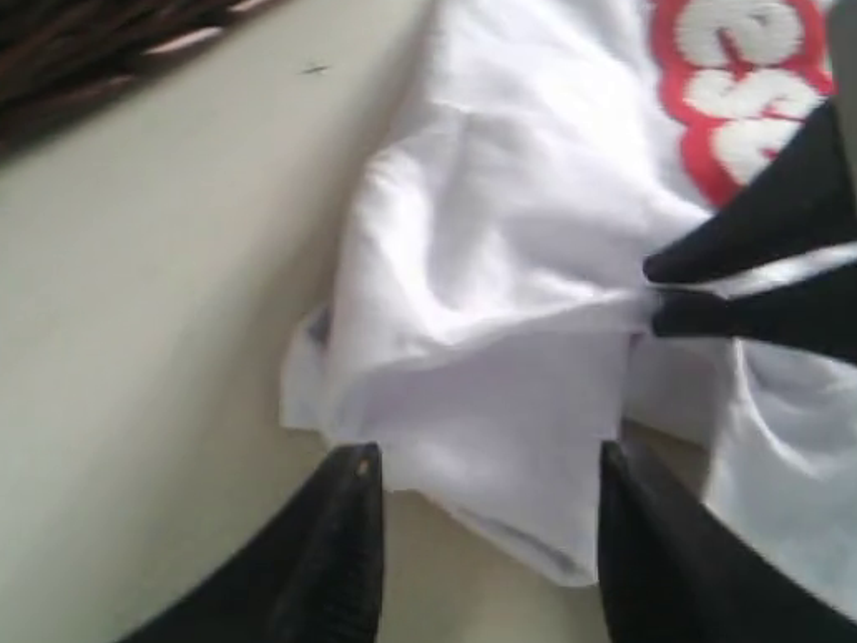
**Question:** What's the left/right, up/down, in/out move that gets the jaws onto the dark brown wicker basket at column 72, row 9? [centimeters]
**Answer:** The TCP reaches the dark brown wicker basket at column 72, row 9 after a tool-frame translation of 11.6 centimetres left, 6.3 centimetres up and 14.1 centimetres forward.

